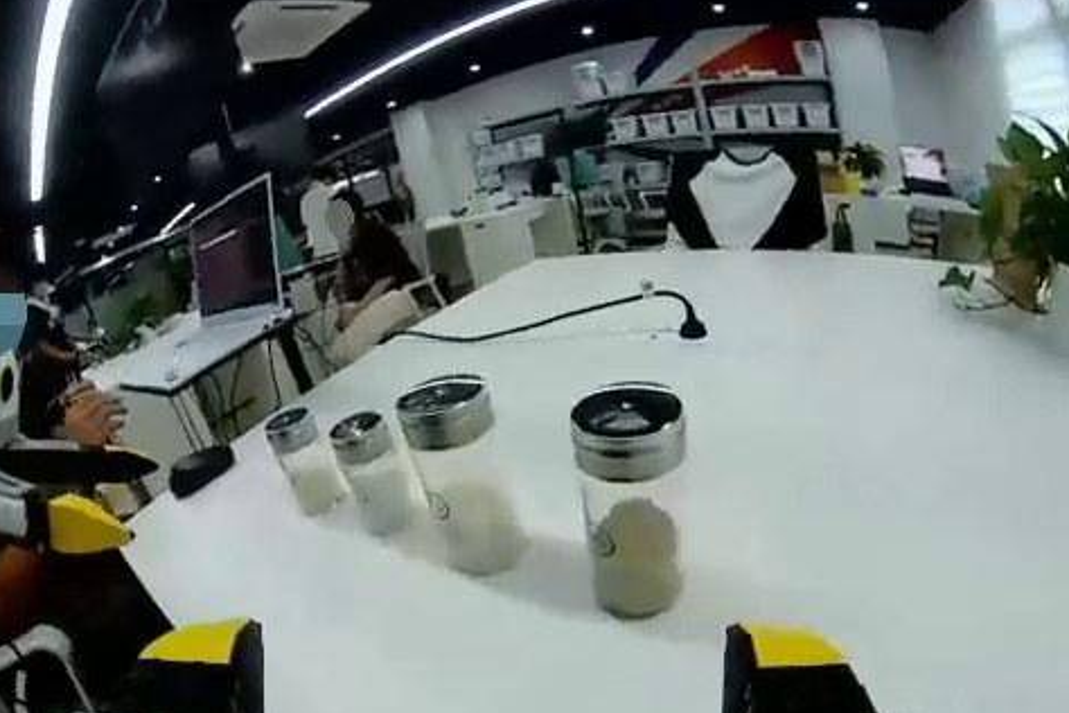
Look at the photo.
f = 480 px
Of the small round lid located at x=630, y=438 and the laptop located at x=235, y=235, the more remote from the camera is the laptop.
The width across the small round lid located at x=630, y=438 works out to 5 cm.
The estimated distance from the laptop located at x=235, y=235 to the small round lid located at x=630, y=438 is 85 cm.
